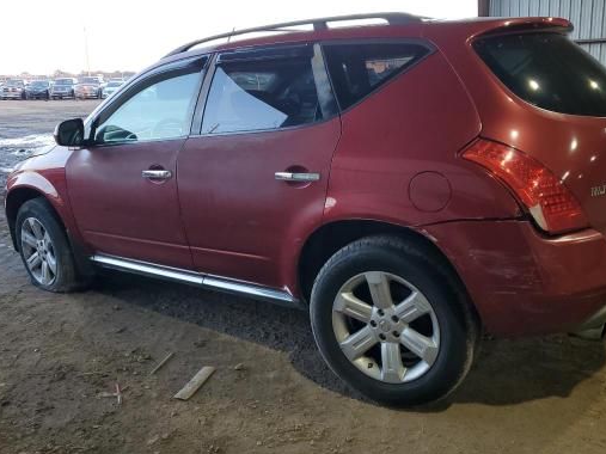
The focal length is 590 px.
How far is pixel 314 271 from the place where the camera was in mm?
3084

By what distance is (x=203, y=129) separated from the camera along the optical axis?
338 centimetres

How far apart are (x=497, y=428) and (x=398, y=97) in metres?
1.53

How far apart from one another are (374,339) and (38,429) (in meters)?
1.59

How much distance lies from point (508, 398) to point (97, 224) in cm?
281

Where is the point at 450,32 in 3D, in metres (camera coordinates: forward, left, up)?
(2.56, -0.65, 0.86)

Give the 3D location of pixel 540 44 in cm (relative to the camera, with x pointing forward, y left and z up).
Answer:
(266, -111, 85)

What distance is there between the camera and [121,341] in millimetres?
3669

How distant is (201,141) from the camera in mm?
3355

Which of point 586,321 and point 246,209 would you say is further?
point 246,209

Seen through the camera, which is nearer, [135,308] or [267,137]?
[267,137]

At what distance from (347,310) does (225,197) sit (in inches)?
36.7

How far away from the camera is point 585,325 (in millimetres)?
2395

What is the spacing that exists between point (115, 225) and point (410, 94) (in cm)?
224

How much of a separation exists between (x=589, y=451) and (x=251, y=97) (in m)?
2.33

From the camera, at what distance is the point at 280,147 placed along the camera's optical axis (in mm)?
2972

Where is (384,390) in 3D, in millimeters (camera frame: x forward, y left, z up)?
(2767, -382, -764)

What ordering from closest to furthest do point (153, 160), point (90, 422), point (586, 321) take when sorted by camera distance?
1. point (586, 321)
2. point (90, 422)
3. point (153, 160)

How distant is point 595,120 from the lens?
8.12 ft

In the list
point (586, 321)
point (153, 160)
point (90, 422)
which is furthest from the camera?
point (153, 160)

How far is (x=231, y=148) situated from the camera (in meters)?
3.19

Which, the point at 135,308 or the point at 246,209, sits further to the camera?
the point at 135,308

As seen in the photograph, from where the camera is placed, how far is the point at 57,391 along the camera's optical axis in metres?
3.10
